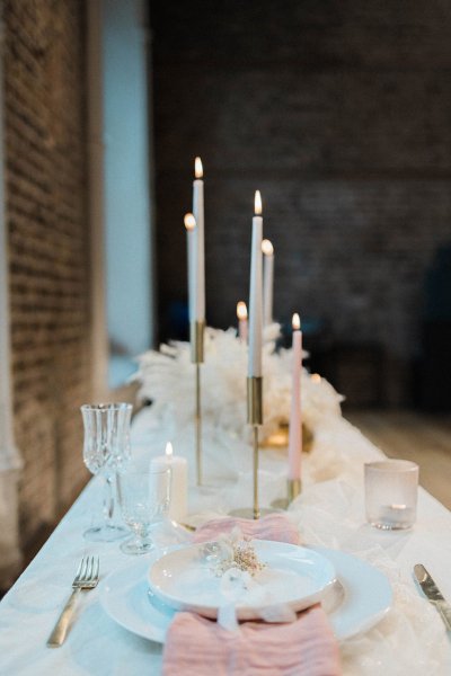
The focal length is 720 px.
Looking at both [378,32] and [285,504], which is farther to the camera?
[378,32]

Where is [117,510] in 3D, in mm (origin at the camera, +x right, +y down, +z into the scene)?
(-155, 249, 1043)

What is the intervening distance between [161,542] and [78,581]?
0.13 m

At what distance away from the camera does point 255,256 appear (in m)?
1.00

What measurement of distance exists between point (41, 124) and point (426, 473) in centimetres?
274

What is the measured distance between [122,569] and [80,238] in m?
3.33

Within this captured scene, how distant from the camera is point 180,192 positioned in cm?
658

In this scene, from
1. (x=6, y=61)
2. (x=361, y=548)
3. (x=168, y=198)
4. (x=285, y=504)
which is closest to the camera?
(x=361, y=548)

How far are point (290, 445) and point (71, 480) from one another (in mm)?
2774

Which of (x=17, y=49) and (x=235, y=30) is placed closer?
(x=17, y=49)

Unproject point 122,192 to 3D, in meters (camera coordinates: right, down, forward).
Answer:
(-0.81, -1.15, 5.71)

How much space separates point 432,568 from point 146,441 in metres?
0.94

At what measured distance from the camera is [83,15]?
403 cm

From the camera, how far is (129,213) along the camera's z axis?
18.8 feet

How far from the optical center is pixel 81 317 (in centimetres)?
397

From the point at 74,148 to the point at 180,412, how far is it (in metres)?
2.65

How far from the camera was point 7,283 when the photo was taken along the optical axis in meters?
2.55

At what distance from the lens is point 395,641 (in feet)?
2.14

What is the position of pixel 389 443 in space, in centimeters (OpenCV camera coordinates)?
(114, 73, 502)

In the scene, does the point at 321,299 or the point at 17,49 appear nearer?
the point at 17,49

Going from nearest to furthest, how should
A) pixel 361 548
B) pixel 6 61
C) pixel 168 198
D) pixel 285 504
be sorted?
1. pixel 361 548
2. pixel 285 504
3. pixel 6 61
4. pixel 168 198

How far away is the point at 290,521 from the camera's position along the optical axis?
0.95 meters

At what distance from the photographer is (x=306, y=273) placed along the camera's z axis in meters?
6.66
